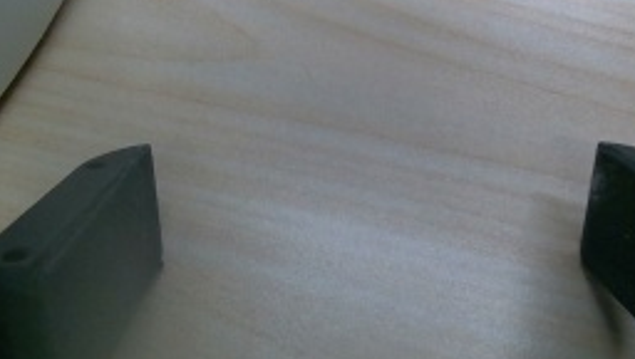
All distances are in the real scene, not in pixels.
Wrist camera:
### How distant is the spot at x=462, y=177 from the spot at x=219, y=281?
0.056 m.

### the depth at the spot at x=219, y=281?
0.110 m.

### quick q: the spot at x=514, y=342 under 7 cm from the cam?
No.

